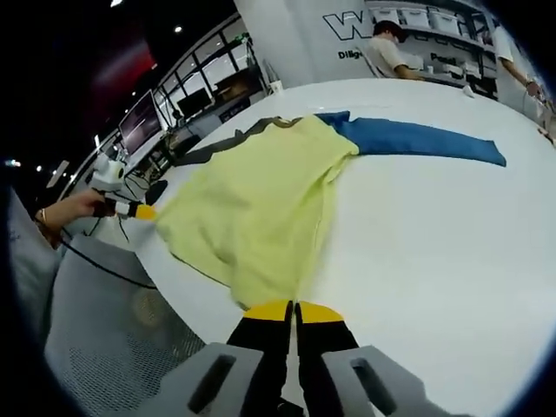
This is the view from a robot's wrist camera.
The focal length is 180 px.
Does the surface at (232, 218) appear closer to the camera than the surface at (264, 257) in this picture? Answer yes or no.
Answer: no
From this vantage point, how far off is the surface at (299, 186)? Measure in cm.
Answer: 19.1 cm
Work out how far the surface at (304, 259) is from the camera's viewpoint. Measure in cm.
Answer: 14.4 cm
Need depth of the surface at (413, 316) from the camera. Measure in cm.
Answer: 10.3 cm
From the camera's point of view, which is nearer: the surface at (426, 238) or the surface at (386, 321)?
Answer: the surface at (386, 321)
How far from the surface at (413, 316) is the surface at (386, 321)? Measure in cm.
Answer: 2.5 cm
